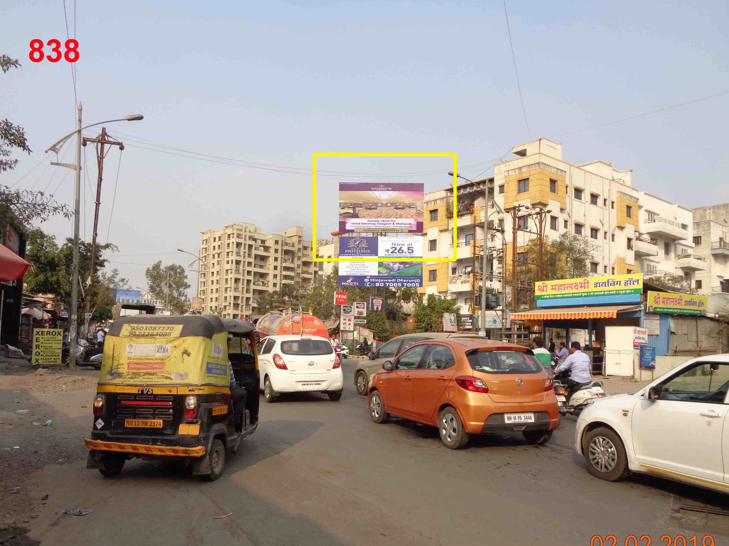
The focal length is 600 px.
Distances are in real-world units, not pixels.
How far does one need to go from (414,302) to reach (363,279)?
11.8m

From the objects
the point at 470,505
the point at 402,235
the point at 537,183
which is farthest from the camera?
the point at 537,183

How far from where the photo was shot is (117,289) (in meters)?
76.2

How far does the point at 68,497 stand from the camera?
20.5 ft

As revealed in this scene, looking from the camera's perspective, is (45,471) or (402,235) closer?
(45,471)

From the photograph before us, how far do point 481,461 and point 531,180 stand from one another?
44.3m

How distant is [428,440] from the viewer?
32.0 feet

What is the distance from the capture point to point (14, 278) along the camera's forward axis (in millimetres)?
6218

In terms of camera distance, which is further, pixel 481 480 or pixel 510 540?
pixel 481 480

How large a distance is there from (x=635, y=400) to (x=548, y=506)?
1700 mm

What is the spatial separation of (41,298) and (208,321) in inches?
1675

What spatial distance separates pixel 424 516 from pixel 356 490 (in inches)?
44.9

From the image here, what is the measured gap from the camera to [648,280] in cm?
5276

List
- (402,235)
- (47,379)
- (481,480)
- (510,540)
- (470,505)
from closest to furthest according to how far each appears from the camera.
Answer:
(510,540)
(470,505)
(481,480)
(47,379)
(402,235)

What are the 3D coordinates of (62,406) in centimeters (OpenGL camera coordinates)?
(-670, -296, -1323)

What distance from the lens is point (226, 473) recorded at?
7364 millimetres

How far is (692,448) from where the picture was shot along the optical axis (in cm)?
599

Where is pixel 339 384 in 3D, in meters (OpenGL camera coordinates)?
(-0.61, -2.67, -14.29)

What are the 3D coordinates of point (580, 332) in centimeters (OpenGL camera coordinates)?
(1018, -278, -2819)

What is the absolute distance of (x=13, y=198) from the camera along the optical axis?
1714cm

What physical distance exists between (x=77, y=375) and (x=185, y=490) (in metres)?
15.2

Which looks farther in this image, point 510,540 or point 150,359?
point 150,359

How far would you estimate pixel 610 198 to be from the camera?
183 feet
